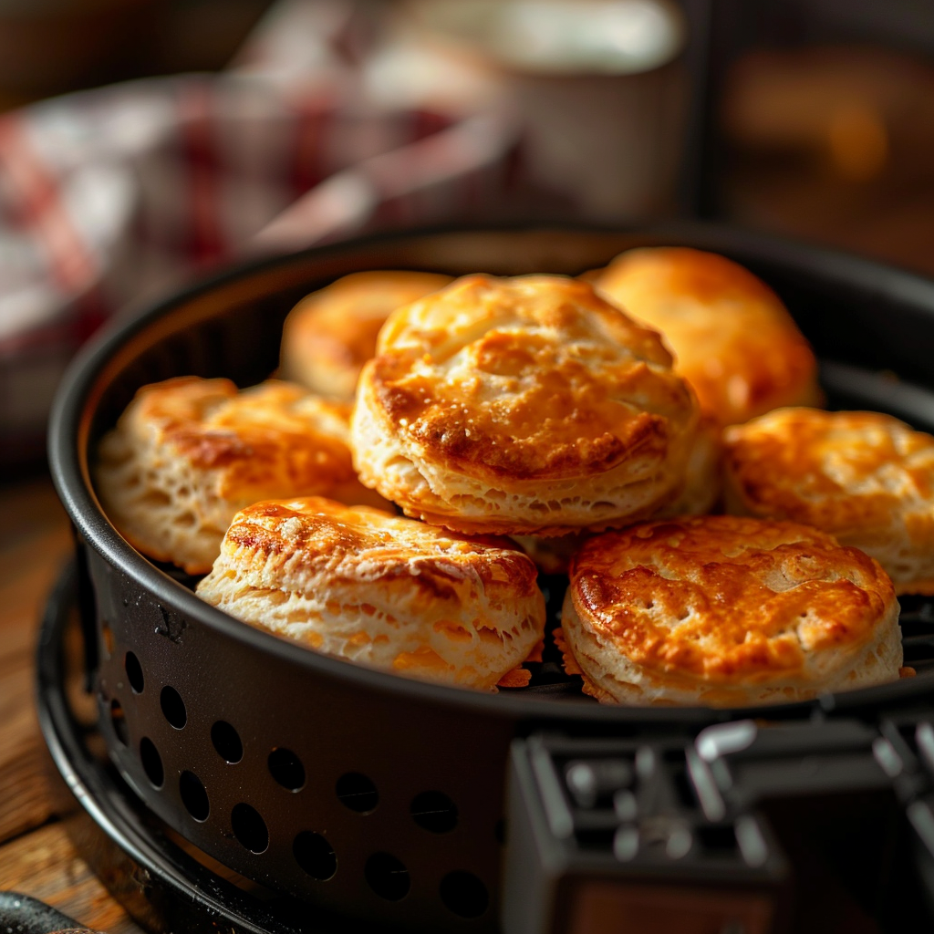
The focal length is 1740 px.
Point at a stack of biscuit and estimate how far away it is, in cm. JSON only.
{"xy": [544, 489], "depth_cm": 34.0}
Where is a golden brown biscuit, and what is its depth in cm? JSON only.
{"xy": [522, 410], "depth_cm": 34.6}
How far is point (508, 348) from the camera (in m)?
0.357
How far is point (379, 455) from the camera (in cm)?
35.1
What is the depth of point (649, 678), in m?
0.321
